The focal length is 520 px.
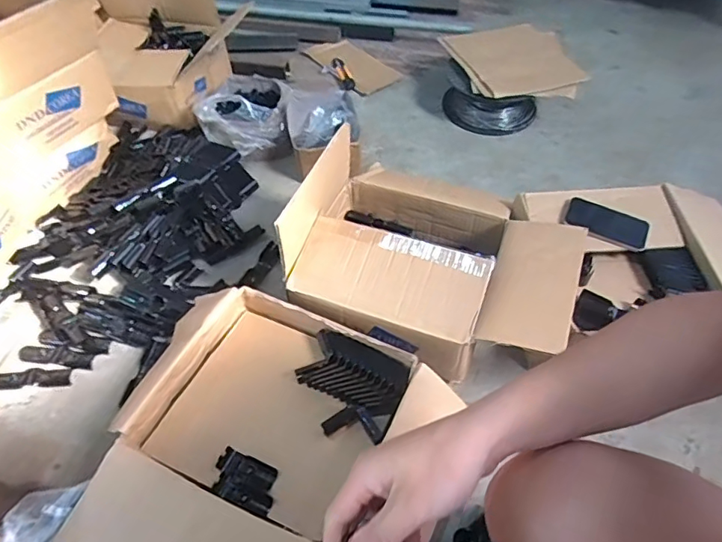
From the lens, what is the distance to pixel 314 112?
125.2 centimetres

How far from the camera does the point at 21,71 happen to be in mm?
972

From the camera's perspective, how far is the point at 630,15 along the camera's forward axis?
1.740 m

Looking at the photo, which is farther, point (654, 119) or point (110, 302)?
point (654, 119)

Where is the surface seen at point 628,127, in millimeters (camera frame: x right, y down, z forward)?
(697, -374, 1319)

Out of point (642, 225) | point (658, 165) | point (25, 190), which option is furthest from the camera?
point (658, 165)

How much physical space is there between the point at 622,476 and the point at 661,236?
66.8 cm

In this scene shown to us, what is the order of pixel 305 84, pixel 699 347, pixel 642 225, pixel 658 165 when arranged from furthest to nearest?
pixel 305 84 → pixel 658 165 → pixel 642 225 → pixel 699 347

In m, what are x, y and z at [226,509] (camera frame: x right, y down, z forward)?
(-0.162, 0.288, 0.640)

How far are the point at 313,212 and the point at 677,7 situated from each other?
61.99 inches

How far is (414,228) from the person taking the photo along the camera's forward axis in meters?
1.020

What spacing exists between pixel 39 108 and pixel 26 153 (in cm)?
9.0

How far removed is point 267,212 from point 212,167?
0.516ft

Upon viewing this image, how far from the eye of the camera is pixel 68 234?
1070 millimetres

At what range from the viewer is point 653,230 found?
907mm

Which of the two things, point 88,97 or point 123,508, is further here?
point 88,97

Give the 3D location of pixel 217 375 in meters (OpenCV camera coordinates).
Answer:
(-0.222, 0.163, 0.824)

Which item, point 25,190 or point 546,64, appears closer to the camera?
point 25,190

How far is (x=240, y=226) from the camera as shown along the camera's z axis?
1.097m

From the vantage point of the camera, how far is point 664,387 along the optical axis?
1.268ft

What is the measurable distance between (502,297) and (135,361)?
629mm

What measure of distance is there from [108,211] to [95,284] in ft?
0.509

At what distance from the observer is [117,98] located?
1.204 metres
